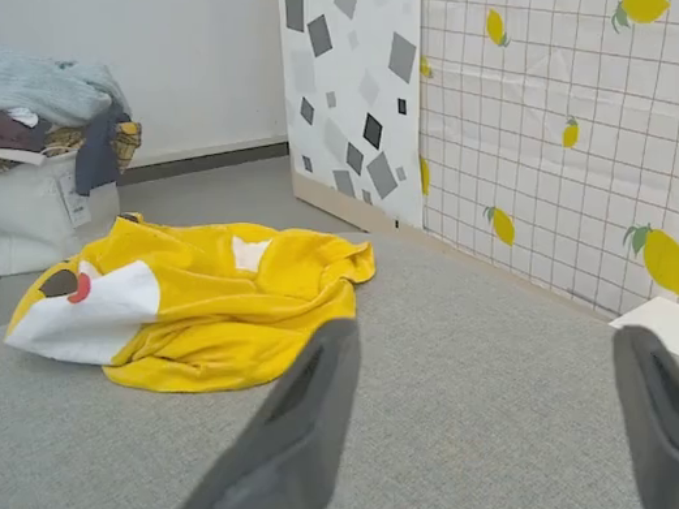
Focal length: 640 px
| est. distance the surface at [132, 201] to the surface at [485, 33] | 43.1 inches |
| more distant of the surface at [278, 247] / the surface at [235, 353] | the surface at [278, 247] |
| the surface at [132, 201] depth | 71.5 inches |
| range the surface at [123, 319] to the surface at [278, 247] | 5.7 inches |
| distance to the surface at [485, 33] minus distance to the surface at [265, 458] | 39.2 inches |
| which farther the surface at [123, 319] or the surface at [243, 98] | the surface at [243, 98] |
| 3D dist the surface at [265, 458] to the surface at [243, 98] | 79.8 inches |
